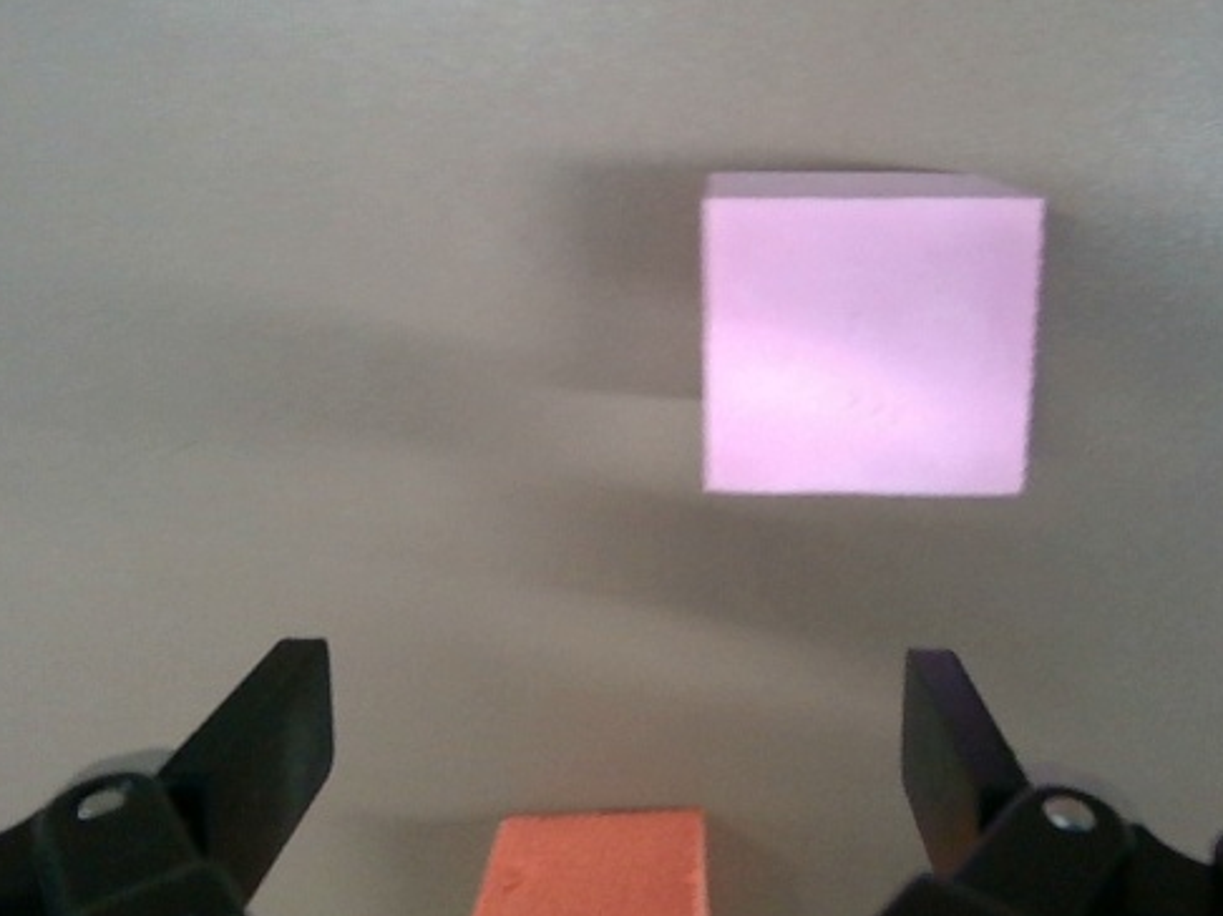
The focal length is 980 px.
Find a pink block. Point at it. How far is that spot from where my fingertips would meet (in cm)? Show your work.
Where the fingertips would meet: pixel (618, 699), depth ≈ 16.4 cm
Pink block: pixel (869, 295), depth ≈ 18.7 cm
Ahead = object depth − fingertip depth = 18.7 − 16.4 = 2.3 cm
Right of the fingertips ≈ 4.7 cm
Down from the fingertips ≈ -6.9 cm
Distance = √(ahead² + right² + down²) = √(2.3² + 4.7² + (-6.9)²) = 8.7 cm
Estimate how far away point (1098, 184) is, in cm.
23.8
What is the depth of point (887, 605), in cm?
26.8
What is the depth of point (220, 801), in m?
0.117
